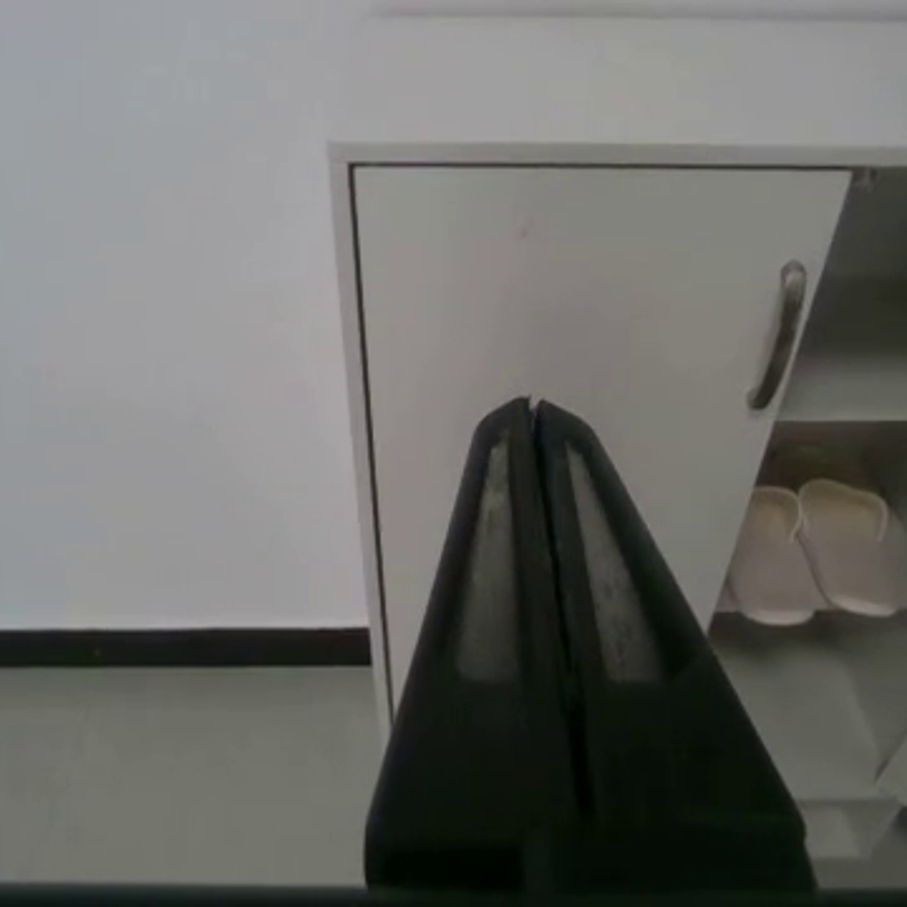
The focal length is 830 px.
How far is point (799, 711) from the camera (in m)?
0.937
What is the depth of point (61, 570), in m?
0.996
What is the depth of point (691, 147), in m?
0.413
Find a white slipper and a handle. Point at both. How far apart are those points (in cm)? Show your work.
White slipper: at (840, 507), depth ≈ 82.8 cm
Handle: at (789, 301), depth ≈ 46.5 cm
Offset across the image ≈ 23.7 cm
Depth offset = 82.8 - 46.5 = 36.3 cm
Straight-line distance = √(offset across the image² + depth offset²) = √(23.7² + 36.3²) = 43.4 cm
